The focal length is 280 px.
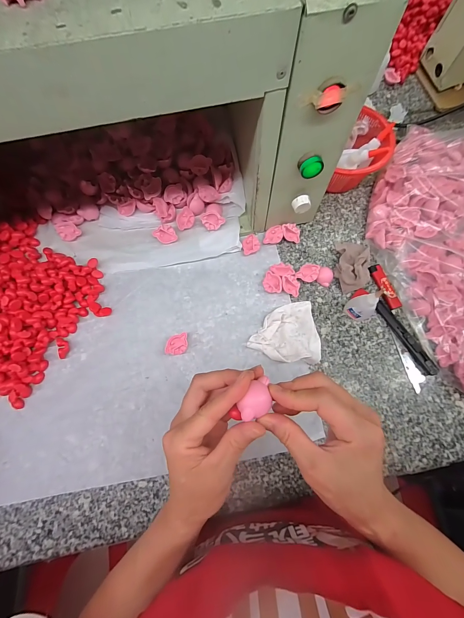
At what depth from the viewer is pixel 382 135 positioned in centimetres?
45.2

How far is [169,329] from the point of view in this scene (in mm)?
419

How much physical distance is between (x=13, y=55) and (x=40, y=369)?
1.168 feet

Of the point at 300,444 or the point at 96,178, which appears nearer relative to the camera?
the point at 300,444

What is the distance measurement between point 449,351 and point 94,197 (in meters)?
0.591

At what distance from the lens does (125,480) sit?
0.362 meters

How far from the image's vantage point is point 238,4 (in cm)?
19.7

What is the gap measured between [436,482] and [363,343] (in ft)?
1.178

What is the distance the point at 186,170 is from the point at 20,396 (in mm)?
413

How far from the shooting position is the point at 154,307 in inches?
16.83

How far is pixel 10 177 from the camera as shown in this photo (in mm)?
473

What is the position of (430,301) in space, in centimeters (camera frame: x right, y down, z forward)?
(29.3, -1.1, 41.1)

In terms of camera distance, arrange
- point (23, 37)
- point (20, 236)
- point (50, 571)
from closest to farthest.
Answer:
point (23, 37) < point (20, 236) < point (50, 571)

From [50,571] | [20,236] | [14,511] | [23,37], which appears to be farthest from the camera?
[50,571]

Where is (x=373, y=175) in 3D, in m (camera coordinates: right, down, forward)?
(0.258, -0.242, 0.506)

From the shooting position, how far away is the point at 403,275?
1.375 feet

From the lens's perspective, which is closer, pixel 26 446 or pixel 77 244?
pixel 26 446

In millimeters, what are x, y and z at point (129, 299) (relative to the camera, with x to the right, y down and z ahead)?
(-158, -15, 430)

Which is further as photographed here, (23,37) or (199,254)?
(199,254)

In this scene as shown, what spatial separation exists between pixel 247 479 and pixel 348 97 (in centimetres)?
44.6

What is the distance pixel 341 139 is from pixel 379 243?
188 millimetres

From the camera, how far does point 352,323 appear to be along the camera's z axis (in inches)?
16.68

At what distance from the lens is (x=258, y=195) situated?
0.380 metres
